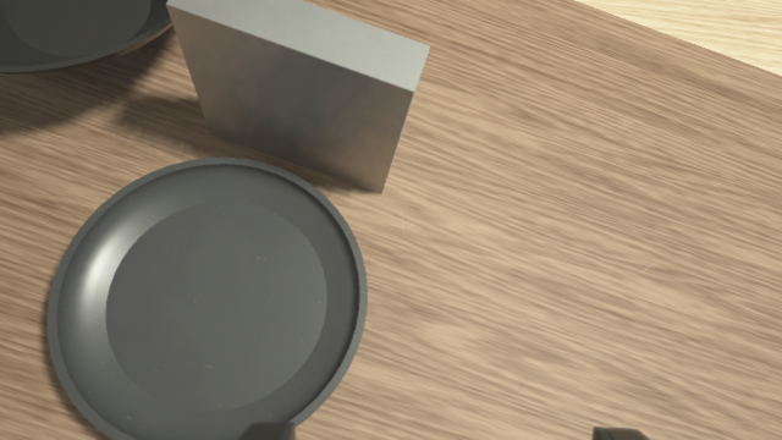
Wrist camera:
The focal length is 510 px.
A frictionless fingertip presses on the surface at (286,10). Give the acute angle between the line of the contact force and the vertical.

Approx. 0°.

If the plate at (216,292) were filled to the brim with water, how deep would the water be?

Approx. 14 mm.

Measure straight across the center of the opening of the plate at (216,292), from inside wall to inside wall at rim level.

Approx. 148 mm.

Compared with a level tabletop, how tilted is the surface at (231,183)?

Approx. 30°.

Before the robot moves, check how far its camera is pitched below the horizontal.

Approx. 67°.

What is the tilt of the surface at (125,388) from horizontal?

Approx. 23°.

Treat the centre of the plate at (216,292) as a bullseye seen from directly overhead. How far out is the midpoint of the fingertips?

Approx. 101 mm.

